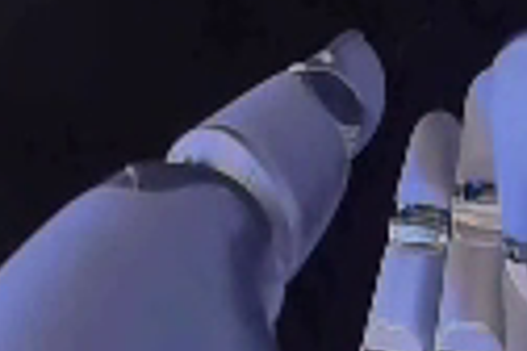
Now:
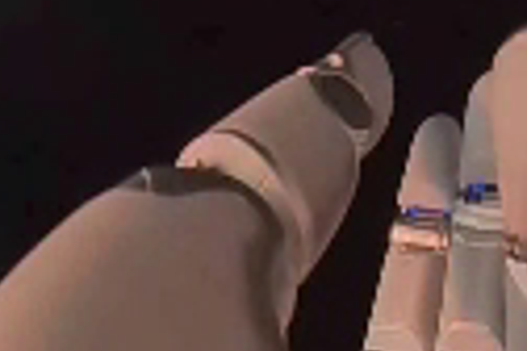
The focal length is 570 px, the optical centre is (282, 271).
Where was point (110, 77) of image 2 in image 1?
[137, 70]
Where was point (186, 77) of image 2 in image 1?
[213, 70]
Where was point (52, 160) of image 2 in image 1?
[78, 152]
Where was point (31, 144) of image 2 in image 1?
[56, 136]
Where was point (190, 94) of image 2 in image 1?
[217, 87]
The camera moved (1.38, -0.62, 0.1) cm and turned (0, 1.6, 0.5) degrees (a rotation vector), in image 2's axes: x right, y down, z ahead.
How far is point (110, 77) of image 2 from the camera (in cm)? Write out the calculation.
In image 1: (137, 70)
Lens distortion: too large to triangulate
Estimated depth ≈ 77.8 cm
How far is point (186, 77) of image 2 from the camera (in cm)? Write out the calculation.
In image 1: (213, 70)
Lens distortion: too large to triangulate
Estimated depth ≈ 74.4 cm
